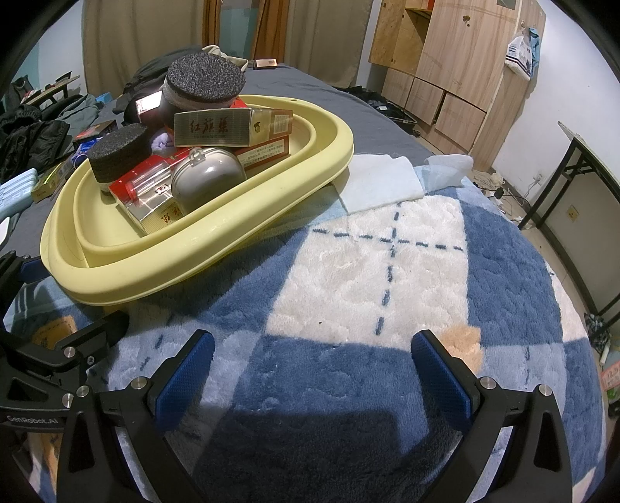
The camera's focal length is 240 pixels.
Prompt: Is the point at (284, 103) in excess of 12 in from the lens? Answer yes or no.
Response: No.

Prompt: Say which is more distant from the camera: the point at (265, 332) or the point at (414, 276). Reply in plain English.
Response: The point at (414, 276) is the more distant one.

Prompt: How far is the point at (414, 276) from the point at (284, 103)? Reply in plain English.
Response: That's roughly 9.3 in.

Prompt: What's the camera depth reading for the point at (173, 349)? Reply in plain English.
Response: Maybe 4.0 in.

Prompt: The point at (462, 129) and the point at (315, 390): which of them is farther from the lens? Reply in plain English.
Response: It's the point at (462, 129).

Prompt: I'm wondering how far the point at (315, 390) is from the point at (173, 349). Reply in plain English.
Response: I get 2.9 in.

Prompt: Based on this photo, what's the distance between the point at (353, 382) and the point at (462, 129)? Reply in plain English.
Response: That's roughly 69.9 in.

